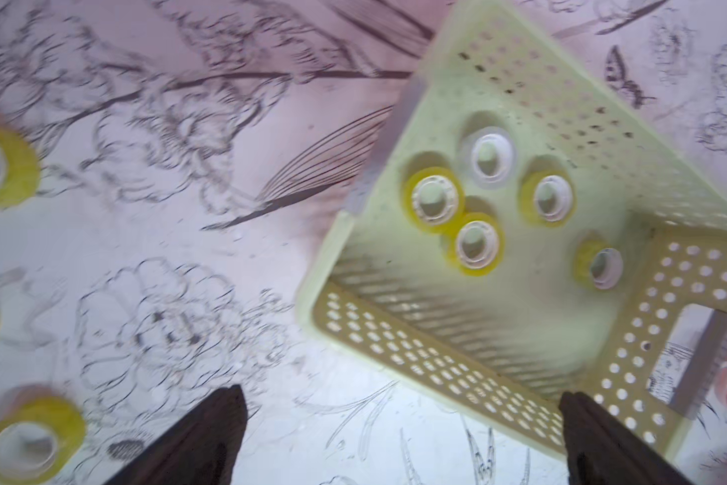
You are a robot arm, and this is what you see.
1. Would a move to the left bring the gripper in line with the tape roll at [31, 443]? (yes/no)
Yes.
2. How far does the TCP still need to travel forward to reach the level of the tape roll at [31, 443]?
Roughly 2.9 in ahead of the tips.
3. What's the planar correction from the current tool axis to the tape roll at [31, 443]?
Move the gripper 9.8 in to the left and 5.4 in down.
